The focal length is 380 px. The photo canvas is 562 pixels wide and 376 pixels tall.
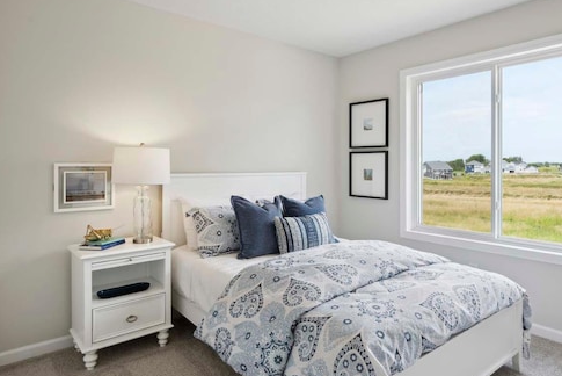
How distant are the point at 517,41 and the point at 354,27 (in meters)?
1.33

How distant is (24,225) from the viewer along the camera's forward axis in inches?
103

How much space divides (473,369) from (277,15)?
9.39ft

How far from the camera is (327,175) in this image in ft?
14.5

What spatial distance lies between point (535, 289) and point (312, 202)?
184 centimetres

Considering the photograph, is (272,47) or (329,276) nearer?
(329,276)

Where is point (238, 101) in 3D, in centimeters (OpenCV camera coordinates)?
(-40, -82, 360)

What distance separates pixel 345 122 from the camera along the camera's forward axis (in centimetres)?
438

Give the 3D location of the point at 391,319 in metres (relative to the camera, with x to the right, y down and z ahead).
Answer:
(0.48, 0.57, 1.71)

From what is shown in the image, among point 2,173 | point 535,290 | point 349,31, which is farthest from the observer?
point 349,31

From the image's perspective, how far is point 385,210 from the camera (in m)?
4.00

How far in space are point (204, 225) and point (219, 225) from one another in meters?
0.11

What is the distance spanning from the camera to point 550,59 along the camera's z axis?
2891 millimetres

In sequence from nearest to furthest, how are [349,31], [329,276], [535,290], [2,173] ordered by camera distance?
[329,276] → [2,173] → [535,290] → [349,31]

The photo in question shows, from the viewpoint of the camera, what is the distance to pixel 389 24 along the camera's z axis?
11.0 ft

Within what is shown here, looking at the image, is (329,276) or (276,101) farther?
(276,101)

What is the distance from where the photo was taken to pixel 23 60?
255cm

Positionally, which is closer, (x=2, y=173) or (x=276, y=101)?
(x=2, y=173)

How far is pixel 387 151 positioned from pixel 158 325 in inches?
105

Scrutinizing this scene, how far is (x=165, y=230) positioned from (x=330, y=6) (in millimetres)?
2232

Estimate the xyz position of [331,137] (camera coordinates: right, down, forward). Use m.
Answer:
(0.59, -0.59, 4.44)

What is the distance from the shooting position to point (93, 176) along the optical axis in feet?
9.30

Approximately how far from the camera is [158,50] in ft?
10.1
